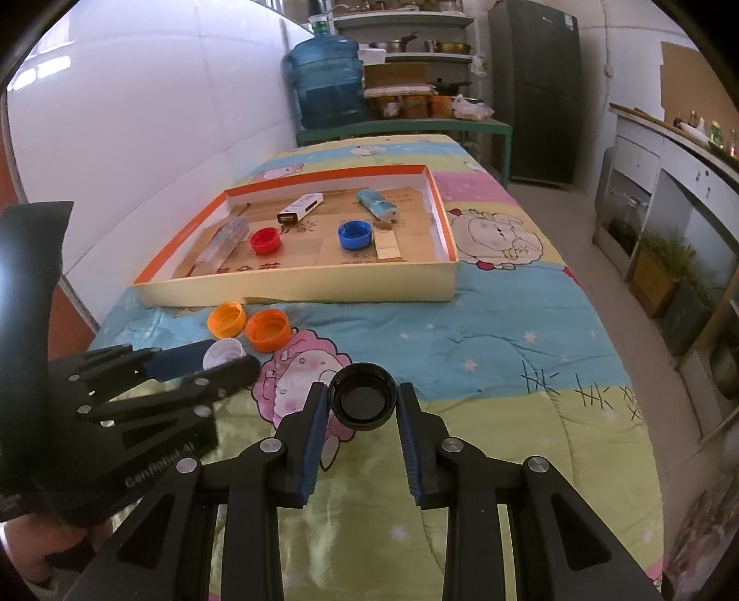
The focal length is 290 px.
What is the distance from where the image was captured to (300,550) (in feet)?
0.311

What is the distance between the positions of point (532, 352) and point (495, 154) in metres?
2.312

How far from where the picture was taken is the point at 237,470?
0.200 feet

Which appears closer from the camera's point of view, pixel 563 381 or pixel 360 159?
pixel 563 381

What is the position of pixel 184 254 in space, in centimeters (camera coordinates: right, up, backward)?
(-22.0, 7.5, -29.2)

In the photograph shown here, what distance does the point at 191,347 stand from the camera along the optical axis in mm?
159

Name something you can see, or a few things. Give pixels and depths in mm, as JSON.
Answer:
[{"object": "black cap", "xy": [364, 397], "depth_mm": 121}]

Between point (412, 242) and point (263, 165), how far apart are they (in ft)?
1.829

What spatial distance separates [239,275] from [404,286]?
120 mm

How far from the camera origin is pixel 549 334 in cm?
16.4

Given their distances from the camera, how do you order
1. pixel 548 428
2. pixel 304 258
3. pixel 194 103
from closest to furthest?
pixel 548 428 < pixel 304 258 < pixel 194 103

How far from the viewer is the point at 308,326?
0.192 metres

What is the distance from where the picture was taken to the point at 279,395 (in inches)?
6.18

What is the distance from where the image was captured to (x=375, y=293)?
0.195 m

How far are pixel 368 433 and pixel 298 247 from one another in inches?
7.50

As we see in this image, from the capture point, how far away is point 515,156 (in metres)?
1.565

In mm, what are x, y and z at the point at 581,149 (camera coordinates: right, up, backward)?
(1656, 1276, -1414)

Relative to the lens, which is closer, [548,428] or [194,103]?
[548,428]
